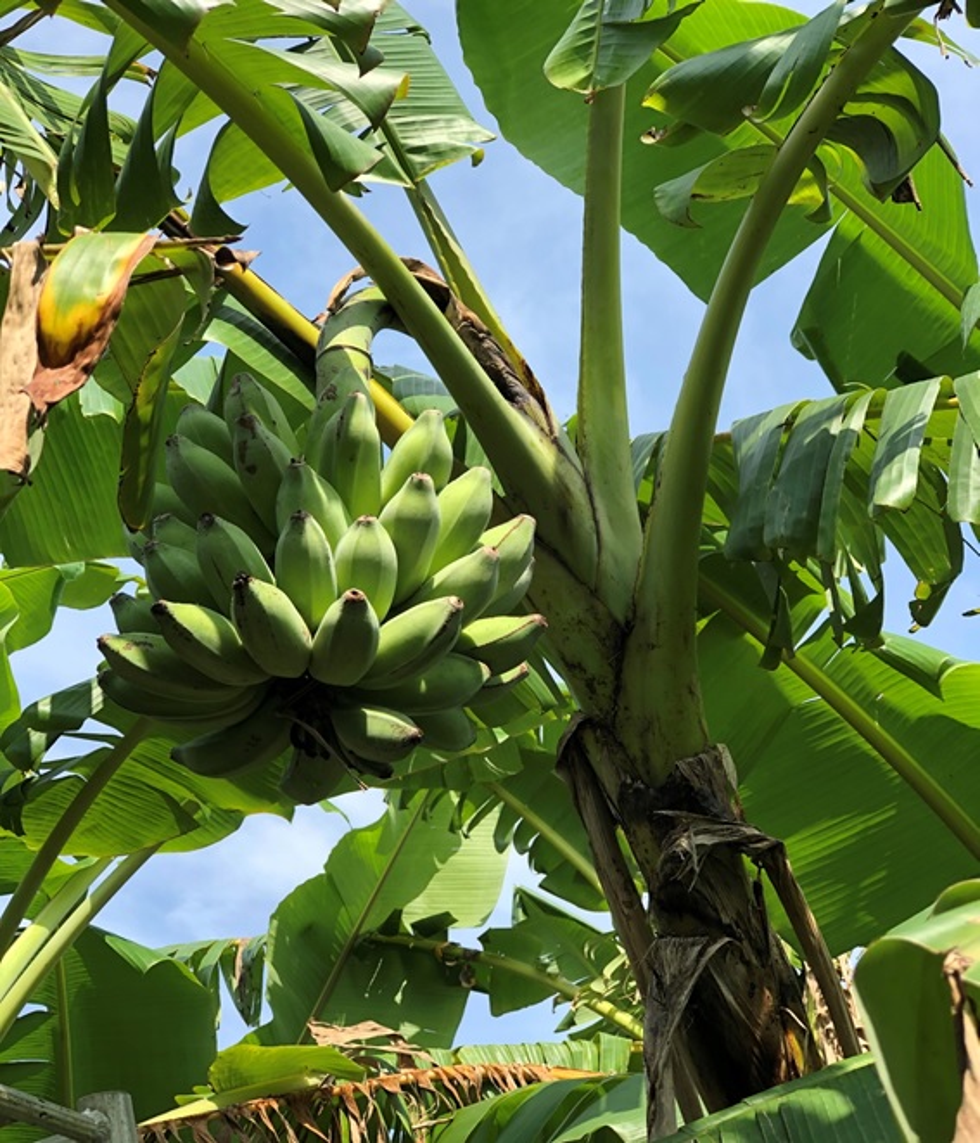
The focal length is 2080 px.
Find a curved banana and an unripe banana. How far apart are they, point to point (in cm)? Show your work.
Curved banana: at (161, 670), depth ≈ 171.0 cm
Unripe banana: at (178, 708), depth ≈ 175.2 cm
Difference in the image plane ≈ 3.5 cm
Depth difference = 175.2 - 171.0 = 4.2 cm
Total distance = √(difference in the image plane² + depth difference²) = √(3.5² + 4.2²) = 5.5 cm
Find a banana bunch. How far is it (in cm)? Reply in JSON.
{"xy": [320, 595], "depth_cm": 167.7}
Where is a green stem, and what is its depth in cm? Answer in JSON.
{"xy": [609, 357], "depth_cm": 220.2}
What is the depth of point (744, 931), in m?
1.946
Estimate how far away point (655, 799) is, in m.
1.981
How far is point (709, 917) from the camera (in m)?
1.942
